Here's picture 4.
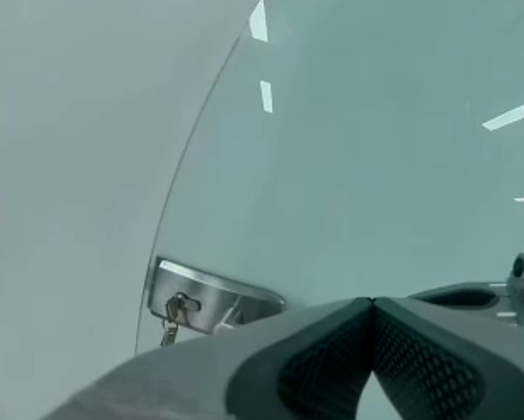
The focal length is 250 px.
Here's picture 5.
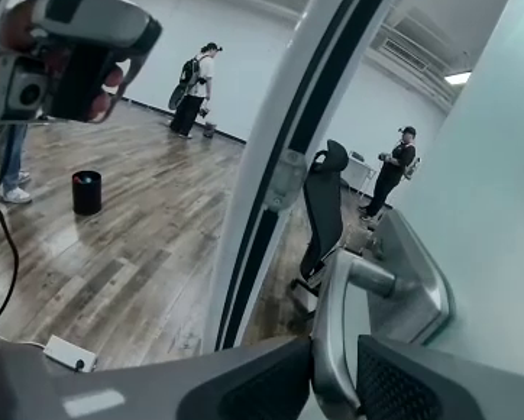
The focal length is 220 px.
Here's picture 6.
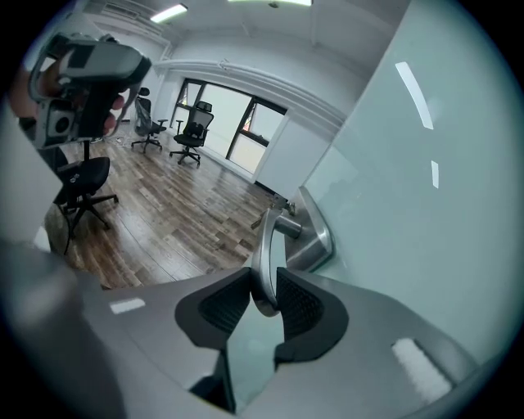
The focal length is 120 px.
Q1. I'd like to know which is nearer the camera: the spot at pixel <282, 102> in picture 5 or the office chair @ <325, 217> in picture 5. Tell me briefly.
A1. I'd say the spot at pixel <282, 102> in picture 5.

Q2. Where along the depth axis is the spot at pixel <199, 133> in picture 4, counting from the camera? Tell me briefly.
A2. Roughly 35.3 cm from the viewpoint.

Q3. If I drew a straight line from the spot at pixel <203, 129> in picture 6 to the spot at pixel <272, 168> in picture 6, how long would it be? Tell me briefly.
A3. They're about 150.9 cm apart.

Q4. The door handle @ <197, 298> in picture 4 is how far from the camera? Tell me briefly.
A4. The door handle @ <197, 298> in picture 4 sits about 34.2 cm away.

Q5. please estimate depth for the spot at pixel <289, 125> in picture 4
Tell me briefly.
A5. It's roughly 33.7 cm from the lens.

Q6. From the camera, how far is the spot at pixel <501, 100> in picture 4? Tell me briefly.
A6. About 28.4 cm from the camera.

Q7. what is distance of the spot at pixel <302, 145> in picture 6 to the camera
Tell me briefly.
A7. Its depth is about 201.4 cm.

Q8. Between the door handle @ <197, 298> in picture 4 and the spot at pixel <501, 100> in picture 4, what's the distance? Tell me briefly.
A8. Approximately 58.2 cm.

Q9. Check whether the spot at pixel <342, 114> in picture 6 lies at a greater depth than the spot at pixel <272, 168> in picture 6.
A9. No.

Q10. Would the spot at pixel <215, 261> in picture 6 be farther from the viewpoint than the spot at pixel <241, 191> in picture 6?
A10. No.

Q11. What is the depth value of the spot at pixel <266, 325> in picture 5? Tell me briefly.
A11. It's about 125.5 cm away.

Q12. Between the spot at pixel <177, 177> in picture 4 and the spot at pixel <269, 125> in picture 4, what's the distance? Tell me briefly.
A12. ~14.2 cm

